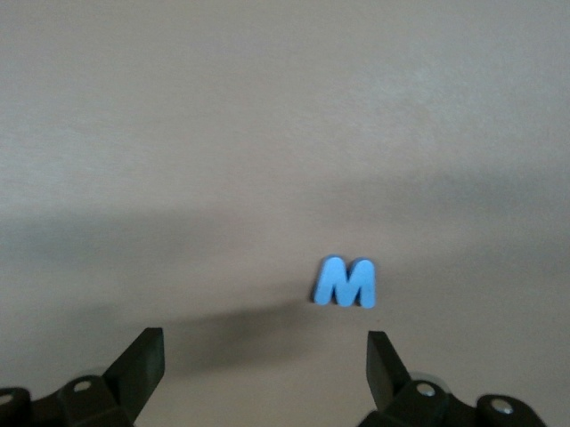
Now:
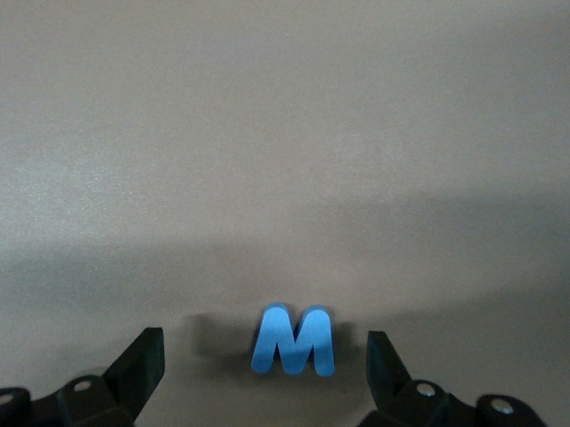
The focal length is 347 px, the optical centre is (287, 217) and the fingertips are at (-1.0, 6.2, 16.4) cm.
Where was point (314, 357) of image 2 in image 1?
[361, 294]
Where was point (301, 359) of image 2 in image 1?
[351, 296]
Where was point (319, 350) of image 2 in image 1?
[365, 289]
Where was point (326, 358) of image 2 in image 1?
[369, 295]
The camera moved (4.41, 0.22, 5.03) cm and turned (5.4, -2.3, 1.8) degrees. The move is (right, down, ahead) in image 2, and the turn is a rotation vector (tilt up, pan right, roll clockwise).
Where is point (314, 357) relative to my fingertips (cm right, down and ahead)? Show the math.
Match in image 1: (361, 294)
Lens distortion: small
Corrected for the turn = (361, 294) rotated by (-5.4, 2.3, -1.8) degrees = (381, 327)
Parallax in x = 381 - 314 = 67 px
Pixels from centre = 381 - 287 = 94 px
Depth = (focal length * move right - pixels from centre * move ahead) / parallax = (347 * 4.41 - 94 * 5.03) / 67 = (1530.27 - 472.82) / 67 = 1057.45 / 67 = 15.8 cm
Right of the camera = (x - centre x) * depth / focal length = (314 - 287) * 15.8 / 347 = 1.2 cm
Down from the camera = (y - centre y) * depth / focal length = (357 - 217) * 15.8 / 347 = 6.4 cm
From the fingertips = (right, down, depth) - fingertips = (1.2, 6.4, 15.8) - (-1.0, 6.2, 16.4) = (2.2, 0.2, -0.6) cm
If I closed now, would that point be between the fingertips? maybe
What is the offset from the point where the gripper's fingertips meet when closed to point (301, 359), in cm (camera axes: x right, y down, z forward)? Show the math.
Match in image 1: (351, 296)
Lens distortion: small
Corrected for the turn = (351, 296) rotated by (-5.4, 2.3, -1.8) degrees = (370, 330)
Parallax in x = 370 - 301 = 69 px
Pixels from centre = 370 - 287 = 83 px
Depth = (focal length * move right - pixels from centre * move ahead) / parallax = (347 * 4.41 - 83 * 5.03) / 69 = (1530.27 - 417.49) / 69 = 1112.78 / 69 = 16.1 cm
Right of the camera = (x - centre x) * depth / focal length = (301 - 287) * 16.1 / 347 = 0.6 cm
Down from the camera = (y - centre y) * depth / focal length = (359 - 217) * 16.1 / 347 = 6.6 cm
From the fingertips = (right, down, depth) - fingertips = (0.6, 6.6, 16.1) - (-1.0, 6.2, 16.4) = (1.6, 0.4, -0.3) cm
If I closed now, would that point be between the fingertips? yes
